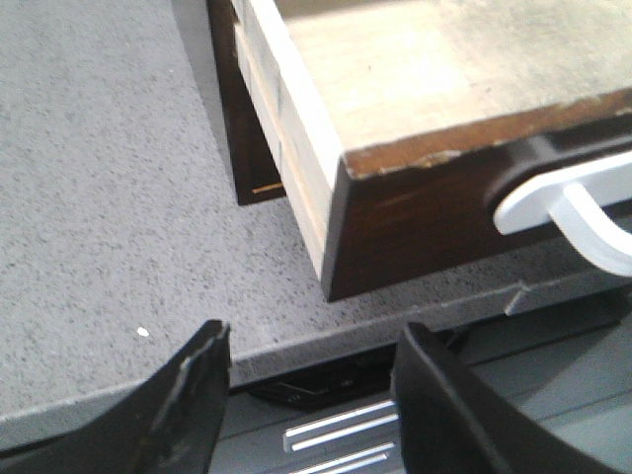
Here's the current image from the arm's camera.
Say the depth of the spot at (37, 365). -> 277 mm or so.
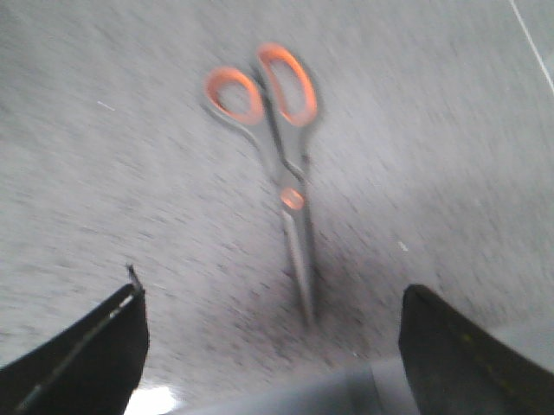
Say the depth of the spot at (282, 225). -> 273 mm or so.
